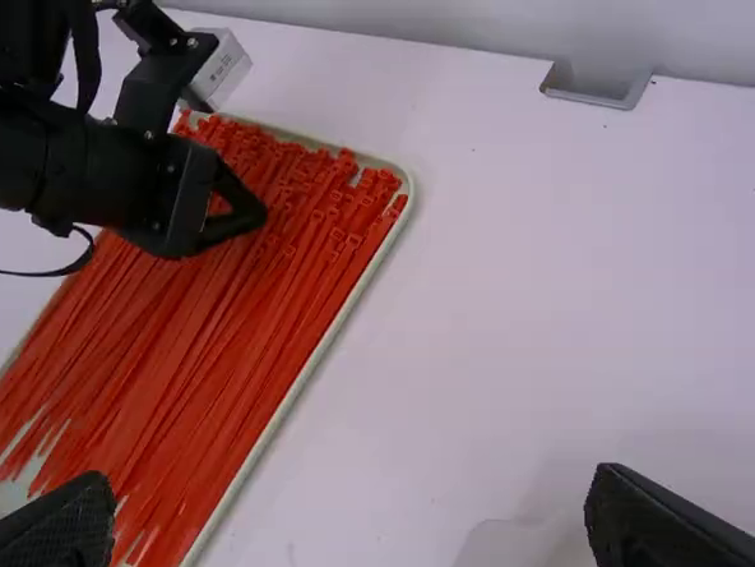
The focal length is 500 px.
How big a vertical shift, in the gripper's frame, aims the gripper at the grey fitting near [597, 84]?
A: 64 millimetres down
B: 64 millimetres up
B
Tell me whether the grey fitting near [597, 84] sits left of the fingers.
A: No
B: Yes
A
